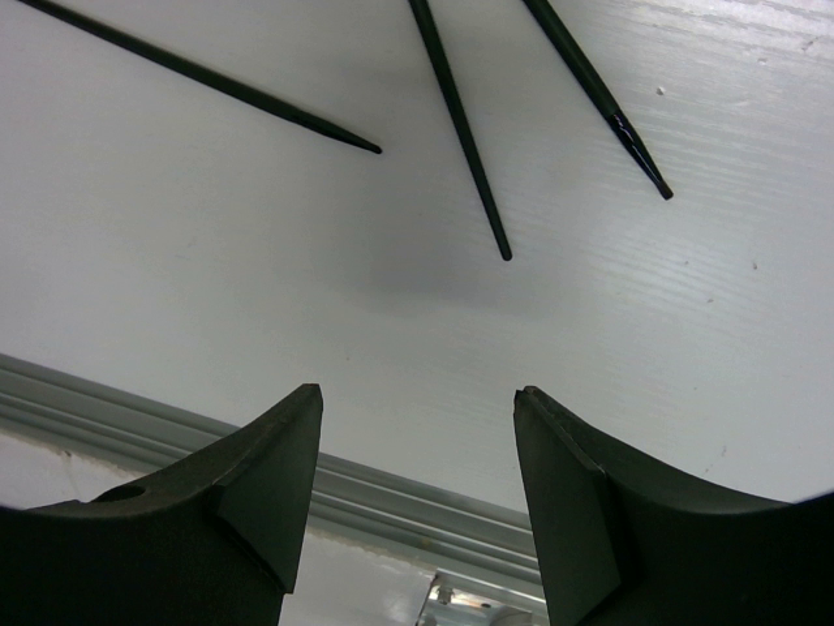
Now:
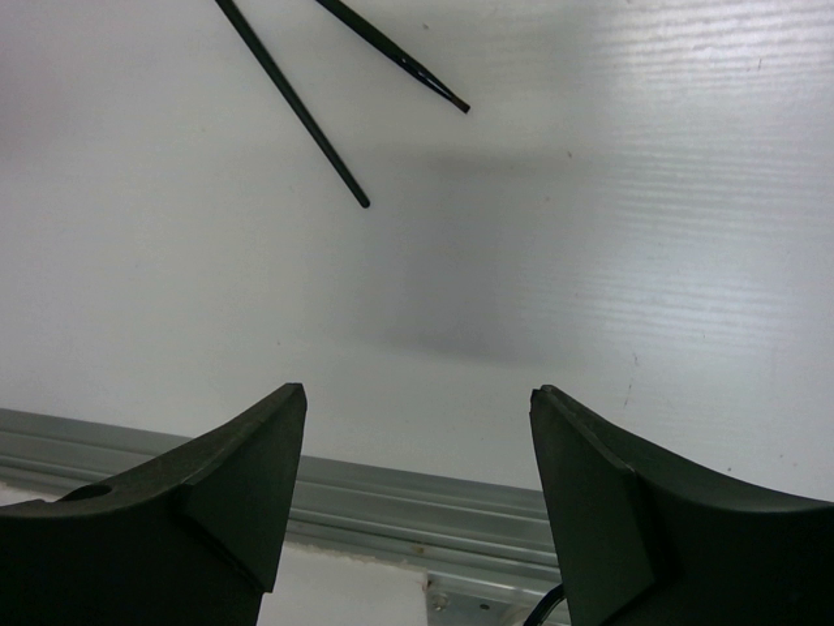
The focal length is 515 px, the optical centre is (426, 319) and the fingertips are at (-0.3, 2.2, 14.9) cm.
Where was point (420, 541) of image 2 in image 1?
[427, 535]
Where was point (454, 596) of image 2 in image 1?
[458, 593]
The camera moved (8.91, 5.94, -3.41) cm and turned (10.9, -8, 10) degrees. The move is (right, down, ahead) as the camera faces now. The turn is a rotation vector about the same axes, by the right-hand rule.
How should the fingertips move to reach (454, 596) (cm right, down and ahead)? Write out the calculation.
Same point in image 1: (458, 593)
Lens distortion: small
Corrected for the turn = (458, 593) rotated by (-10.9, 8, -10) degrees = (605, 726)
Shift in x = 605 − 454 = 151 px
Pixels from centre = 605 − 426 = 179 px
Depth = (focal length × move right − pixels from centre × move ahead) / shift = (515 × 8.91 − 179 × (-3.41)) / 151 = (4588.65 − (-610.39)) / 151 = 5199.04 / 151 = 34.4 cm
Right of the camera ≈ 1.9 cm
Down from the camera ≈ 18.7 cm
Offset = (right, down, depth) − fingertips = (1.9, 18.7, 34.4) − (-0.3, 2.2, 14.9) = (2.2, 16.5, 19.5) cm
If I closed now, would that point be between the fingertips? no
